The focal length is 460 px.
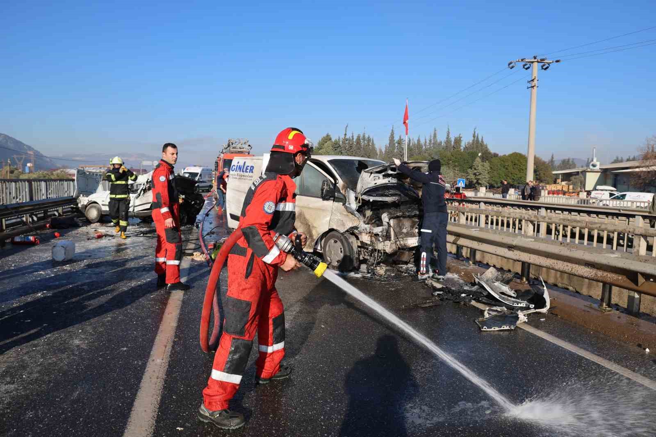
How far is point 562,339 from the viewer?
15.6 feet

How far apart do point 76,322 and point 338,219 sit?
13.8 ft

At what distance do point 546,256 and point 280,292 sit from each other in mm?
3705

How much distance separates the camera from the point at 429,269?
7.72 metres

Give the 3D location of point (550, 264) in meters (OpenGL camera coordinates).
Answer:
(2.95, -0.61, -6.12)

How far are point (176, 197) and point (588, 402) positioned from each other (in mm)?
5627

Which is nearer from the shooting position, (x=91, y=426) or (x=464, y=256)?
(x=91, y=426)

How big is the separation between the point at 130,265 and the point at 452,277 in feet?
18.7

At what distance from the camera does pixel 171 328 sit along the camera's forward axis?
4977 mm

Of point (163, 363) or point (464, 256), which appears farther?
point (464, 256)

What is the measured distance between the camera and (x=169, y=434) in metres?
2.90

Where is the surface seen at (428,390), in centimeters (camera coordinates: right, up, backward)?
(77, -132, -356)

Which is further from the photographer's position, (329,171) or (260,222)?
(329,171)

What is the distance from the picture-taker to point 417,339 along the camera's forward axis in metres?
4.75

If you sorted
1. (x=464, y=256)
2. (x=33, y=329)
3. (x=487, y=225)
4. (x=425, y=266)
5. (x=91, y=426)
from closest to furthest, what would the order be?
(x=91, y=426)
(x=33, y=329)
(x=425, y=266)
(x=464, y=256)
(x=487, y=225)

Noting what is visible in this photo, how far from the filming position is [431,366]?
403 cm

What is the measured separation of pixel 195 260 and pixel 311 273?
8.45ft

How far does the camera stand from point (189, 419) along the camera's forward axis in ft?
10.1

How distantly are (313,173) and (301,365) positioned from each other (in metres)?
5.11

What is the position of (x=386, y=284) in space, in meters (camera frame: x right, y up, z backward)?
(0.92, -1.04, -7.31)

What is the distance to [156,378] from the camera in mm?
3711

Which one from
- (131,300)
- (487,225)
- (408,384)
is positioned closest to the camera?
(408,384)

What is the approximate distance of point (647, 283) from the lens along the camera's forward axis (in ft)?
16.4
